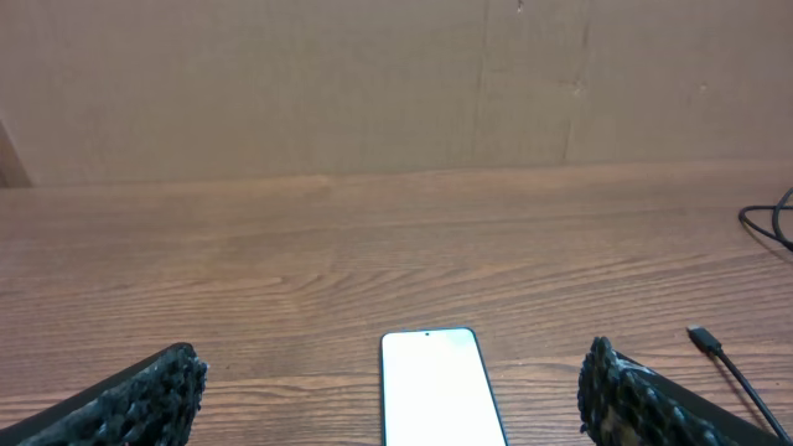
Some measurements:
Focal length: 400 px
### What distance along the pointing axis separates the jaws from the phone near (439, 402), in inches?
Something like 4.7 in.

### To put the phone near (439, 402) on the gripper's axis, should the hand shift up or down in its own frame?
It's down in the gripper's frame.

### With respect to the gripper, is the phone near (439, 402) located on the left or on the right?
Right, I think.

